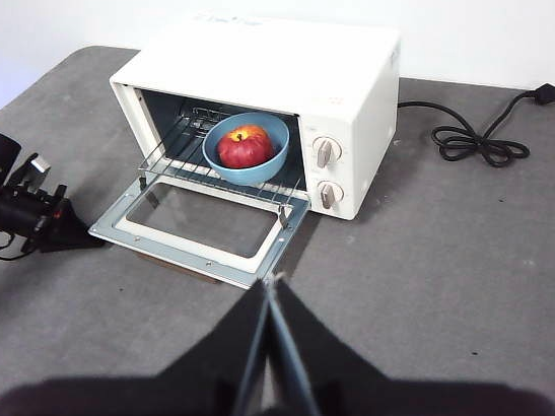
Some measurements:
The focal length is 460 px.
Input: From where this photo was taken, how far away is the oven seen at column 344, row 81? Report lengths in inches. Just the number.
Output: 21.9
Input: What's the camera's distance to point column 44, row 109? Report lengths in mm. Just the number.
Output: 976
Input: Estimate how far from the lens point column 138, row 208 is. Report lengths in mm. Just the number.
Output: 746
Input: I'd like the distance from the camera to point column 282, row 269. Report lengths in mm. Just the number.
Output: 634
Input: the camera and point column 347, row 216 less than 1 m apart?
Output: Yep.
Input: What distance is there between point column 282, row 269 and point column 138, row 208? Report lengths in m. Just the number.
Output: 0.273
